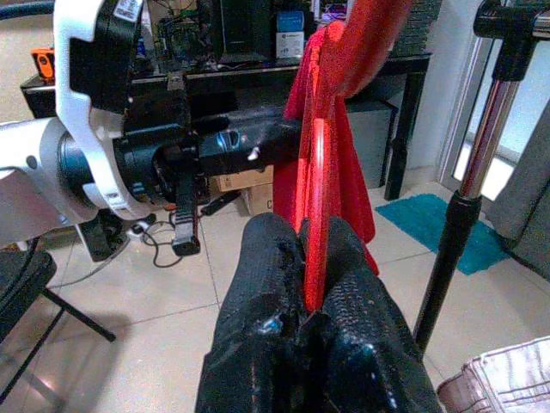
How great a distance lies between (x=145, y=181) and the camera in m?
0.178

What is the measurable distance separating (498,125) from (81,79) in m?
0.358

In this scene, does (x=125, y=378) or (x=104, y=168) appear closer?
(x=104, y=168)

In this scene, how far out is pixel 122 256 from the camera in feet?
4.117

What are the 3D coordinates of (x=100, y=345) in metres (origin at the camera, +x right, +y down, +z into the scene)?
(-0.498, 0.419, 0.985)

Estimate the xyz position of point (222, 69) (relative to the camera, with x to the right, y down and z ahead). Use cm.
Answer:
(-16.4, -40.9, 108.4)

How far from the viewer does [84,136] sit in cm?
15.9

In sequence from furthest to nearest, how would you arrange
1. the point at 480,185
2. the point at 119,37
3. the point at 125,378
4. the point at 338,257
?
the point at 125,378 → the point at 480,185 → the point at 119,37 → the point at 338,257

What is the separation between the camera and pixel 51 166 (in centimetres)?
17.2

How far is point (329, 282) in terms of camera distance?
0.065 metres

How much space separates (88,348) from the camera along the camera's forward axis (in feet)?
3.218

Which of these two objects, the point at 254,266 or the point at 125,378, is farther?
the point at 125,378

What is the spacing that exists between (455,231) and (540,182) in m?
0.815

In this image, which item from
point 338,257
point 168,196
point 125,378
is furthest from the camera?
point 125,378

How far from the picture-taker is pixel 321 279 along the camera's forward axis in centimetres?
6.4

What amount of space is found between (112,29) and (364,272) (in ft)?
0.425

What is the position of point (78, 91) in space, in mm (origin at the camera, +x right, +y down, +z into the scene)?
(-82, -45, 144)

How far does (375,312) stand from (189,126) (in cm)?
14.6

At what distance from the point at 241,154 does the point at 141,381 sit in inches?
37.28

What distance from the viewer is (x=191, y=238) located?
6.41 inches

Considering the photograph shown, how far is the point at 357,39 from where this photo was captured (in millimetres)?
52

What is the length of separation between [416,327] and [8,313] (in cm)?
84.3

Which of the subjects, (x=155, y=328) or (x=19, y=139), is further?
(x=155, y=328)
